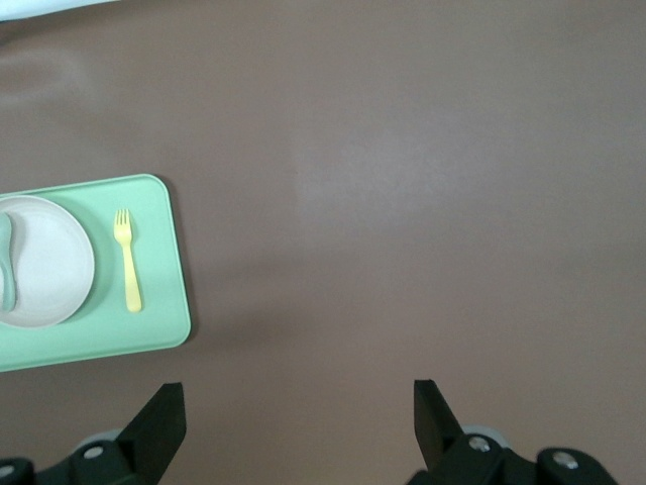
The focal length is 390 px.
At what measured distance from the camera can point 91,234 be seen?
587mm

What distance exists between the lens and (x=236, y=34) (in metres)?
0.570

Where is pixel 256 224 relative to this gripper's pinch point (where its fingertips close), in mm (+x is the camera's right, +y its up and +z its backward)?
(-93, 89, -429)

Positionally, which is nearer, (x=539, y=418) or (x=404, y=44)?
(x=404, y=44)

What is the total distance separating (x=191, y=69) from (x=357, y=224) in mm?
338

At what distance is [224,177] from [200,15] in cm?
23.8

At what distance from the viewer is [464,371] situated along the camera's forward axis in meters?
0.613

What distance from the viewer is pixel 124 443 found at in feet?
0.368

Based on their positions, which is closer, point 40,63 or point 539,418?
point 40,63

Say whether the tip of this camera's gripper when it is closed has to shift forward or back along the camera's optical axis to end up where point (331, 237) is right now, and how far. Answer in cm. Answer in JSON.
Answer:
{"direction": "forward", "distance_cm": 43.1}

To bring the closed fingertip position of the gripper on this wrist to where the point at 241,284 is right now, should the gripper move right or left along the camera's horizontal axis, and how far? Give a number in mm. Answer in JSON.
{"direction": "left", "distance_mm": 118}

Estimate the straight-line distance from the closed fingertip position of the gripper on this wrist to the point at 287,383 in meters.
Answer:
0.479

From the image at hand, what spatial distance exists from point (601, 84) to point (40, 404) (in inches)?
39.14

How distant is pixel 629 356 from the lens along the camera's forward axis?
61.3cm

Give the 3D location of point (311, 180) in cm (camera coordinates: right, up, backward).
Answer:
(-2.1, 9.6, -58.8)

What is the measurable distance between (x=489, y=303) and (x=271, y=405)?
377 millimetres

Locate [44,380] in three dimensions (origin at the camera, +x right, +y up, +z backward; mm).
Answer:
(-441, -214, -608)

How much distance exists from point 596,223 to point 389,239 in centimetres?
32.1

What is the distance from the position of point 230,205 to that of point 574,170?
52.6 cm

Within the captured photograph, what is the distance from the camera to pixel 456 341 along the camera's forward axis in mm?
609

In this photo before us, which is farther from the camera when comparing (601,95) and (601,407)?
(601,407)

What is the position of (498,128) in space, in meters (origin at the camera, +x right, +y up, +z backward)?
(0.260, 0.173, -0.584)

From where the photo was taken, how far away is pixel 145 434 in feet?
0.382

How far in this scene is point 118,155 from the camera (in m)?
0.582

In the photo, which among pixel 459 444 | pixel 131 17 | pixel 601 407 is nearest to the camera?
pixel 459 444

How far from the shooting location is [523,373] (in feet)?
2.014

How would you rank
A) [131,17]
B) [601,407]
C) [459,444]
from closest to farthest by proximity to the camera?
[459,444] → [131,17] → [601,407]
